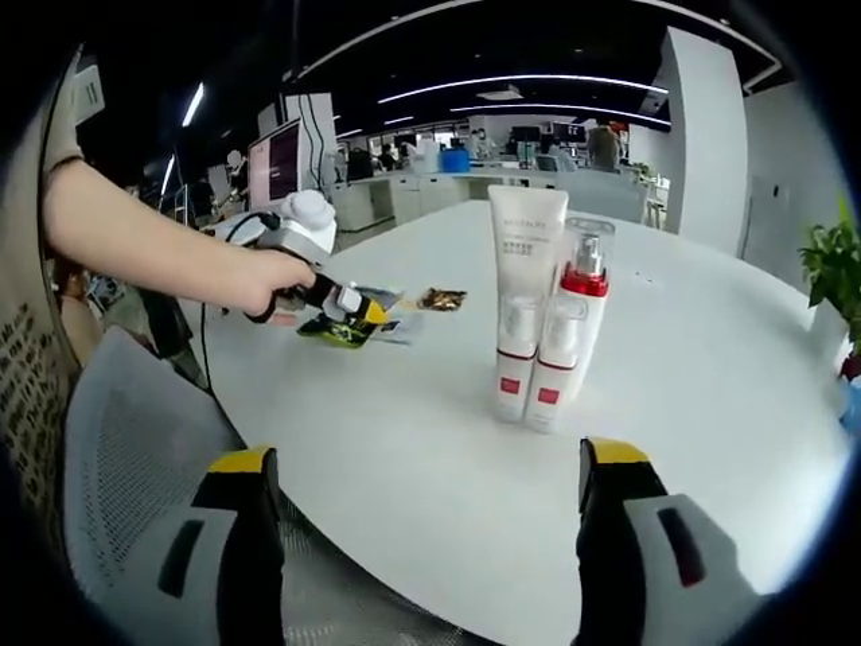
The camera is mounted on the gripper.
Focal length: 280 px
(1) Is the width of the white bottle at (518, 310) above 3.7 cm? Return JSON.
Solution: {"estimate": false}
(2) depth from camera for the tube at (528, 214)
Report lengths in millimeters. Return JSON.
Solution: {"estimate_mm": 189}
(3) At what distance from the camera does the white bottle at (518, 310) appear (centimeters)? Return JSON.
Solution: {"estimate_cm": 18.1}
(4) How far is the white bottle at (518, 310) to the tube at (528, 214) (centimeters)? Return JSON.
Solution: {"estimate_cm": 7.3}
